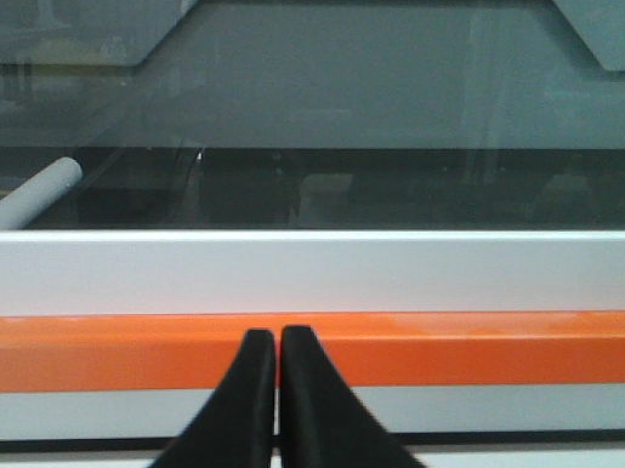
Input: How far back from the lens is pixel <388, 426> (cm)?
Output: 28.2 cm
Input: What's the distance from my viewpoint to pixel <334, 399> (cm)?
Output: 8.8 cm
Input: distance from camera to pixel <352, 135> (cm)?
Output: 97.9 cm
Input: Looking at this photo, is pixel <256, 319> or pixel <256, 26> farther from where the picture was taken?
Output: pixel <256, 26>
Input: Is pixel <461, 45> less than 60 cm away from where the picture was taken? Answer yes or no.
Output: no
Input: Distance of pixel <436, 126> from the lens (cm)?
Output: 98.7 cm
